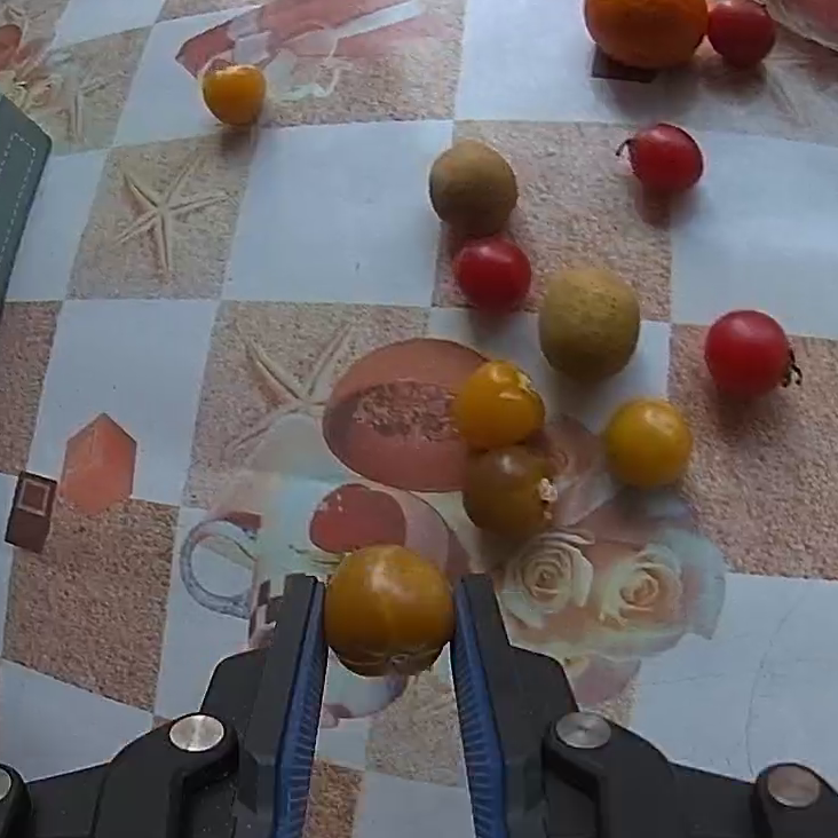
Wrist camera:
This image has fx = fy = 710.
**Question:** After exchanging the positions of the red tomato near (488, 268) and the orange-yellow tomato near (386, 593), would the camera see the orange-yellow tomato near (386, 593) as the more distant of the two?
a) no
b) yes
**Answer:** b)

**Question:** If the yellow tomato near (493, 408) and the orange-yellow tomato near (386, 593) were slid sideways until both sat on one line of sight from the camera, which would block the view of the other, the yellow tomato near (493, 408) or the orange-yellow tomato near (386, 593)?
a) the orange-yellow tomato
b) the yellow tomato
**Answer:** a)

